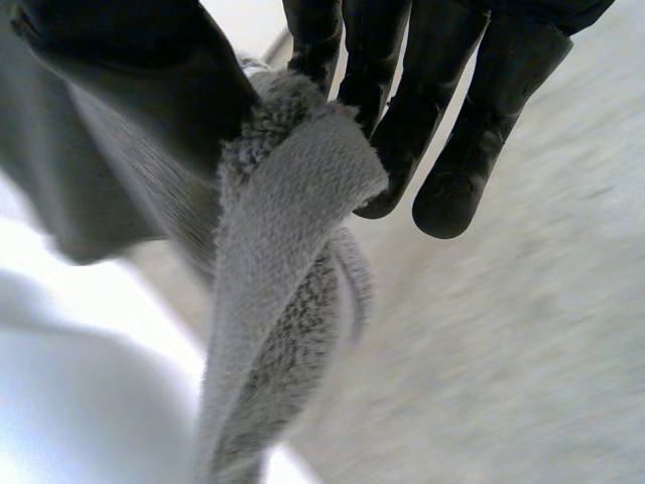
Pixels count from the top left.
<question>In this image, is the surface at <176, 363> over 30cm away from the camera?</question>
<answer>Yes.</answer>
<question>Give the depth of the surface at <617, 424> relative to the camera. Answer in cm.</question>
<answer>Depth: 45.4cm.</answer>
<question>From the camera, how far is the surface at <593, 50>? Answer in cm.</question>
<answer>61.7cm, roughly.</answer>
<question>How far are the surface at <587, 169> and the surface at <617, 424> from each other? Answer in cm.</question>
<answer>roughly 33.3cm</answer>
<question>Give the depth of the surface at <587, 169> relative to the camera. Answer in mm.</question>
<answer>About 563mm.</answer>
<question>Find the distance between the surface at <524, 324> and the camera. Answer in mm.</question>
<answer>Its depth is about 530mm.</answer>
